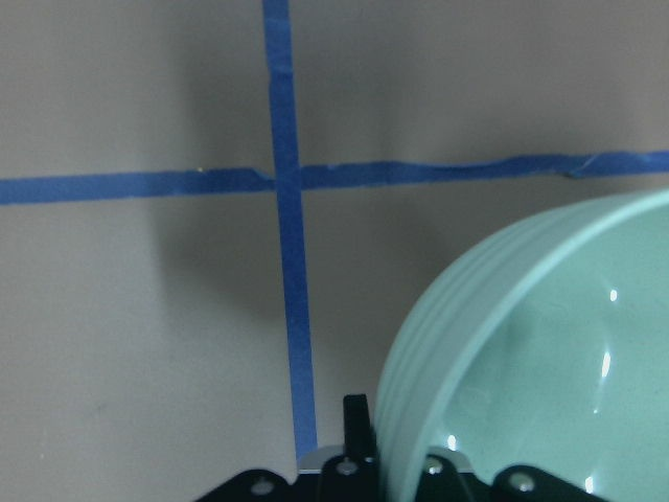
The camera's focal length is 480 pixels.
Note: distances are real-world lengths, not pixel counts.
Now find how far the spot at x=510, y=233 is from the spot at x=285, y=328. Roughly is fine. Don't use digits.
one hundred one millimetres

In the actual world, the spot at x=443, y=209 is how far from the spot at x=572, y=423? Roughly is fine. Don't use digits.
ninety-seven millimetres

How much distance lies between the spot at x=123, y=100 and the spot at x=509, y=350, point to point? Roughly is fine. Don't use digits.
one hundred seventy-three millimetres

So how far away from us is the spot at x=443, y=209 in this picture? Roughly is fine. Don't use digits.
two hundred nine millimetres

